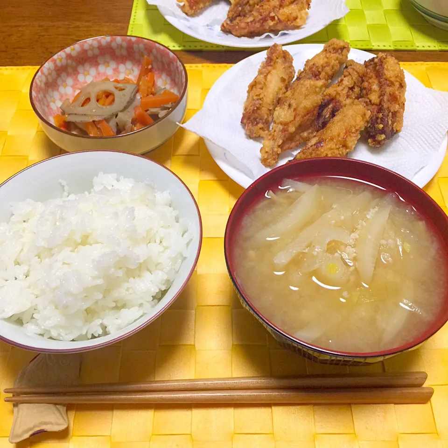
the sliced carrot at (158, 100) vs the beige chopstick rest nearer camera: The beige chopstick rest
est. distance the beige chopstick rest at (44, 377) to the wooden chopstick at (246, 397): 0.108 meters
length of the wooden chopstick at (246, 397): 0.223 meters
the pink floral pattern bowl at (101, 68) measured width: 0.112 meters
